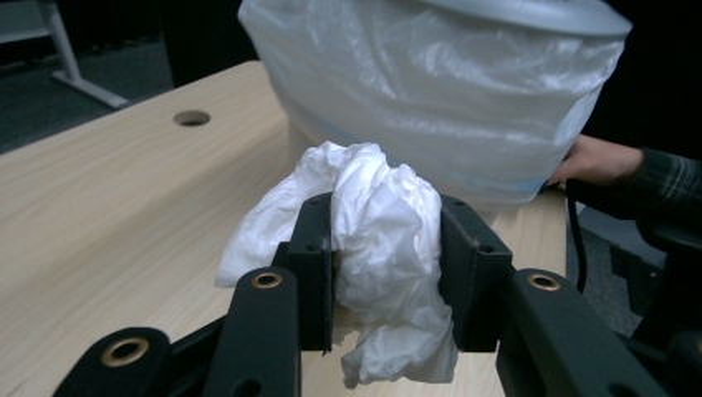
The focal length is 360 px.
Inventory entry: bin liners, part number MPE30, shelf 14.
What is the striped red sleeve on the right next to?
The sleeve on the right is dark plaid, not striped red, and it is next to the bagged container.
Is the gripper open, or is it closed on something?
Closed on something
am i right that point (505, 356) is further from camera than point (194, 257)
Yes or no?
no
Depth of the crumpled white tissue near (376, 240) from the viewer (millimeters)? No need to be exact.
approximately 89 millimetres
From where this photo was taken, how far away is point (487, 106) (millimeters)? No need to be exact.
approximately 183 millimetres
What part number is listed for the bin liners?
MPE30
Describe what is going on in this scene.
A black two-fingered gripper is holding a crumpled white tissue-like wad above a light wood table. Behind it is a bin-like container covered in a translucent whitish plastic bag, and a person's hand is next to it on the right. Dark carpet and the leg of some furniture can be seen in the background.
